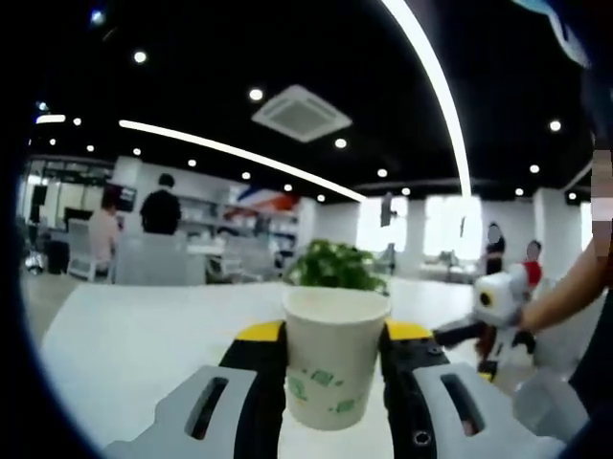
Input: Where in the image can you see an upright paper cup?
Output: (x=334, y=354)
